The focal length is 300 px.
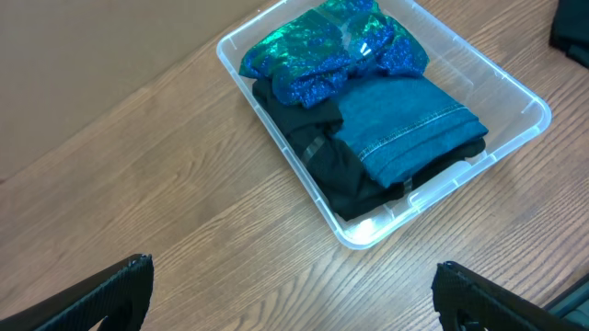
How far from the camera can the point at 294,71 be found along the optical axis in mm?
390

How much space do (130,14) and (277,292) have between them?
0.561m

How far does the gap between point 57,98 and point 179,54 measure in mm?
256

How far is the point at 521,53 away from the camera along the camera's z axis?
19.75 inches

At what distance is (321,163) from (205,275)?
10.88 inches

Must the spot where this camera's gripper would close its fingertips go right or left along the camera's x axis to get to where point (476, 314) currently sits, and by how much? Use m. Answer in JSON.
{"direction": "right", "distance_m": 0.046}

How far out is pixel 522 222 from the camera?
1.352 feet

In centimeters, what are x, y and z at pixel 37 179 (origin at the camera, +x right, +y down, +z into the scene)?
(-55.7, 2.9, 63.7)

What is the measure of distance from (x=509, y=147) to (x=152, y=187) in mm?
563

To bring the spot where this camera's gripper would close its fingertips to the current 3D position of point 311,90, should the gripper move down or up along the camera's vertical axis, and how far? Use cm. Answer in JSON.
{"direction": "up", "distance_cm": 13.5}

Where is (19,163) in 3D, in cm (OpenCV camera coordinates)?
(-60.0, -0.7, 64.3)

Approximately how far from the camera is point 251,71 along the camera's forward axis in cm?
45.1

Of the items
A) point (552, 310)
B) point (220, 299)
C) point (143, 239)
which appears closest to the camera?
point (552, 310)

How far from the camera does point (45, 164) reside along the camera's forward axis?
649 mm

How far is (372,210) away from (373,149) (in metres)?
0.109

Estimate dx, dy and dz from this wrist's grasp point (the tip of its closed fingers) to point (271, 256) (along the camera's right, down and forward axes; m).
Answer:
(-0.036, 0.107, 0.373)

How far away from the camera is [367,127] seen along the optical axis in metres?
0.405

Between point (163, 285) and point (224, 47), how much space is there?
15.73 inches

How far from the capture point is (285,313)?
0.434 m

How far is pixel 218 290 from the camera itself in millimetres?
467

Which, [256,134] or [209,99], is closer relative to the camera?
[256,134]

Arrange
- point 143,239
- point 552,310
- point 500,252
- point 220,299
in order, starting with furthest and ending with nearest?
point 143,239 → point 220,299 → point 500,252 → point 552,310

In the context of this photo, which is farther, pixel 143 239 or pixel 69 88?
pixel 69 88

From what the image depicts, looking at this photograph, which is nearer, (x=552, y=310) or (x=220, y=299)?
(x=552, y=310)

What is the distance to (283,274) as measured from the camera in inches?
17.89

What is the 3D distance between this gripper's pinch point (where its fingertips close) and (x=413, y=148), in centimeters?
31.9

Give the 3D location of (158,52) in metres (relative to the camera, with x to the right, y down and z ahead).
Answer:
(-0.293, -0.243, 0.635)
